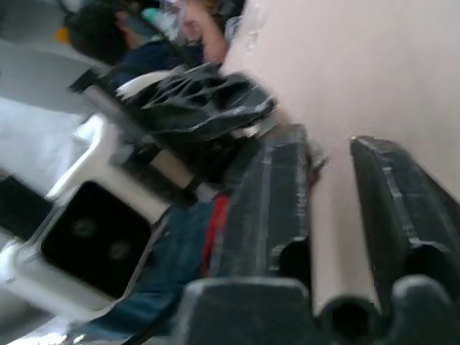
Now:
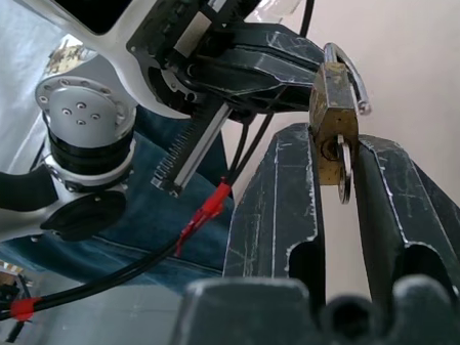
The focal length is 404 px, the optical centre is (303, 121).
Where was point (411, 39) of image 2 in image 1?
[358, 10]
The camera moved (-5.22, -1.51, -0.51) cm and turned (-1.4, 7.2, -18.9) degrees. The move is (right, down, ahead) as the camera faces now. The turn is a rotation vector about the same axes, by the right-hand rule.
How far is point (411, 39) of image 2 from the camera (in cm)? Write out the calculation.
In image 1: (358, 10)
Lens distortion: small
Without the rotation = (358, 10) rotated by (1.4, -7.2, 18.9) degrees = (342, 17)
Disparity in x = 342 - 411 = -69 px
Pixels from centre = 342 - 303 = 39 px
Depth = (focal length * move right - pixels from centre * move ahead) / disparity = (404 * (-5.22) - 39 * (-0.51)) / (-69) = (-2108.88 - (-19.89)) / (-69) = -2088.99 / (-69) = 30.3 cm
